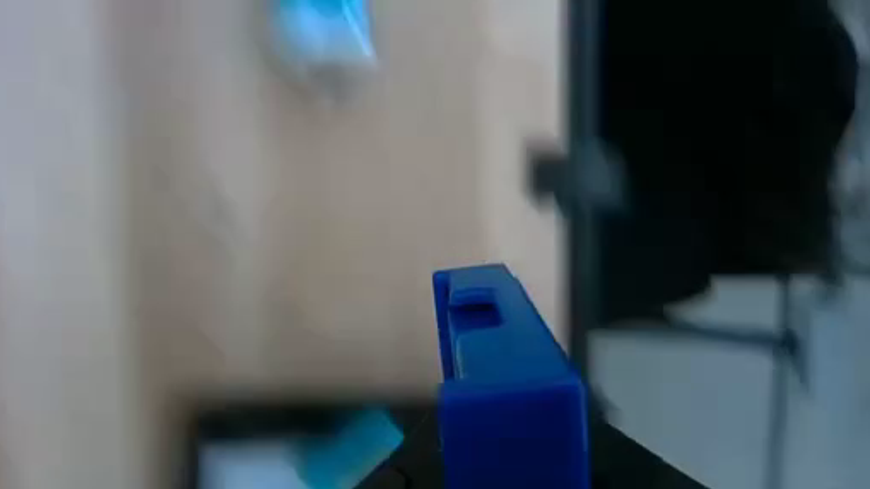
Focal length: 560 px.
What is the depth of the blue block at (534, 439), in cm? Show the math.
Actual span: about 1.6 cm
Edge pixels: (441, 444), (589, 437)
Span in the image = sqrt((589 - 441)^2 + (444 - 437)^2) = 148 px
Depth = focal length * actual span / span in the image = 560 * 1.6 / 148 = 6.1 cm
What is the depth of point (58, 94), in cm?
16.2
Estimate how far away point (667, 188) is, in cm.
50.8
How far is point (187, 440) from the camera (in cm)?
18.9
